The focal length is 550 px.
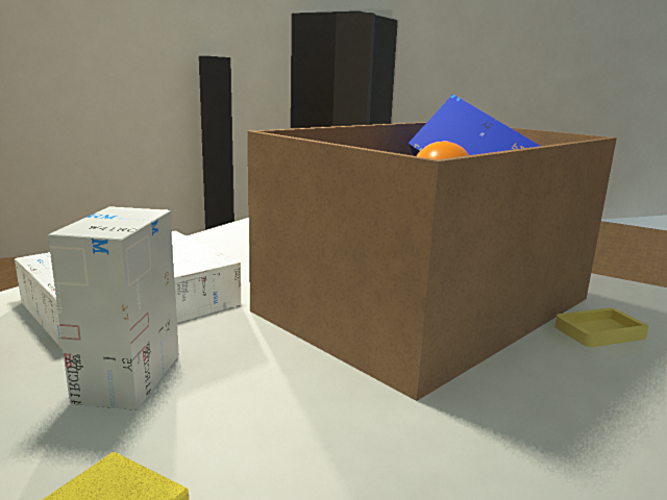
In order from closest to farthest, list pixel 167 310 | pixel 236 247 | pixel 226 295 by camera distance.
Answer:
1. pixel 167 310
2. pixel 226 295
3. pixel 236 247

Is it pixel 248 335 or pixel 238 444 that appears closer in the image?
pixel 238 444

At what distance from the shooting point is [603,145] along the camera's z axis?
666 millimetres

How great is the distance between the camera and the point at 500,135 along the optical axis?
2.256 ft

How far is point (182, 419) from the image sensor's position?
464mm

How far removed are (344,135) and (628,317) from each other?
41.7 centimetres

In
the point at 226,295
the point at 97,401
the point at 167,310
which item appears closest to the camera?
the point at 97,401

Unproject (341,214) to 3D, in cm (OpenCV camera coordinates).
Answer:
(0.8, -3.5, 52.7)

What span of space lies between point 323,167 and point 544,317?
340mm

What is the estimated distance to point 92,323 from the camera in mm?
452

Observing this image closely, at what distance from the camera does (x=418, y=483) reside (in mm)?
400

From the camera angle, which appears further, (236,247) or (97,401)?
(236,247)

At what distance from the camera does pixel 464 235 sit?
1.608 ft

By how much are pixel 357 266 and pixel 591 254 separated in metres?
0.379

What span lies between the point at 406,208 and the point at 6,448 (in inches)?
14.55

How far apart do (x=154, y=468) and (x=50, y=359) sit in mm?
216

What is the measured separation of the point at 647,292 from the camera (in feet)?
2.590

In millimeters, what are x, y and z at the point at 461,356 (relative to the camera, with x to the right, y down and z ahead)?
(126, 106, 542)

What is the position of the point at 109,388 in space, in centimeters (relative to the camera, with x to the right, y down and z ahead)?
(-19.2, 11.8, 46.9)

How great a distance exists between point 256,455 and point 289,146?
0.991 ft

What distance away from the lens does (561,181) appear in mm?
605

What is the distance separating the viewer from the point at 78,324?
453 mm
